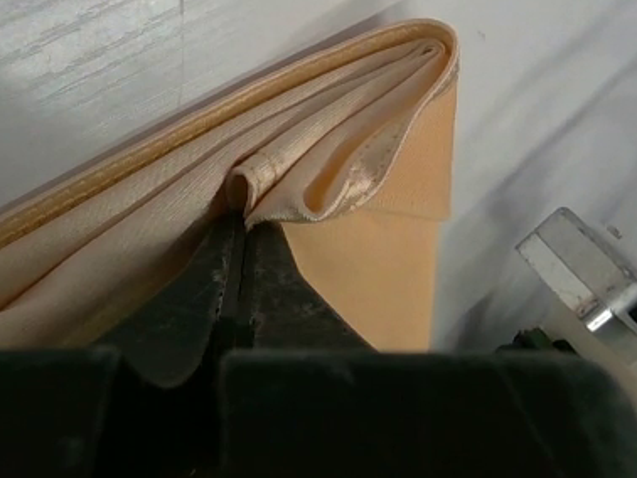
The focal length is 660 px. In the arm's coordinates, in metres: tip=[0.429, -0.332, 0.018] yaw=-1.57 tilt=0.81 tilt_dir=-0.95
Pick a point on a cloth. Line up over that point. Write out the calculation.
Cloth: at (331, 147)
Spot straight below the gripper: (229, 215)
Gap right in the picture: about 0.019 m
Gap up in the picture: about 0.016 m
Picture right, in the arm's axes = (cos(yaw), sin(yaw)) = (cos(-1.57), sin(-1.57)) = (0.001, -1.000)
Picture up, in the arm's axes = (-sin(yaw), cos(yaw)) = (1.000, 0.001)
Move = gap right * picture right + gap up * picture up = 0.019 * (0.001, -1.000) + 0.016 * (1.000, 0.001) = (0.016, -0.019) m
New position = tip + move = (0.429, -0.332) + (0.016, -0.019) = (0.445, -0.351) m
Length of the move = sqrt(0.016^2 + (-0.019)^2) = 0.025 m
Lined up before the move (within 0.02 m)? 0.025 >= 0.02, so no
